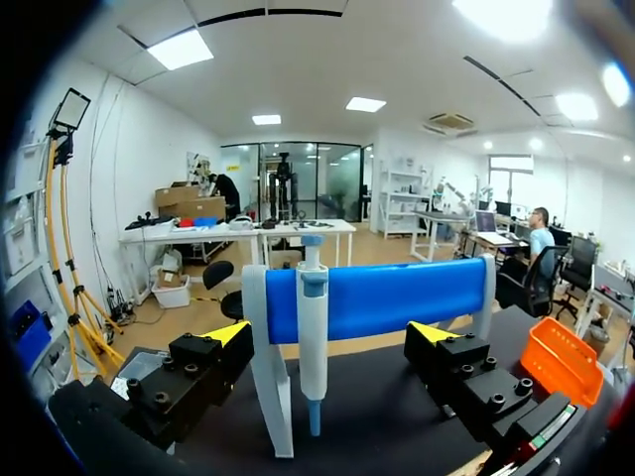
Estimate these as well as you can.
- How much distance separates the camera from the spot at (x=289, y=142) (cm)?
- The spot at (x=289, y=142) sits 516.6 cm from the camera.
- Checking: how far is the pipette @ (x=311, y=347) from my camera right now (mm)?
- The distance from the camera to the pipette @ (x=311, y=347) is 154 mm.
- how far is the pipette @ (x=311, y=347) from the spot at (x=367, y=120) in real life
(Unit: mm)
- The real-world distance between the spot at (x=367, y=120) and the pipette @ (x=311, y=347) is approximately 4818 mm.
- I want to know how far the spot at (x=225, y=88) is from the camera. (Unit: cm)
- The spot at (x=225, y=88) appears at a camera distance of 212.9 cm.
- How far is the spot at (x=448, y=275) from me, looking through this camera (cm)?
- The spot at (x=448, y=275) appears at a camera distance of 20.6 cm.
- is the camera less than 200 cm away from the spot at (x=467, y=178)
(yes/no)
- No
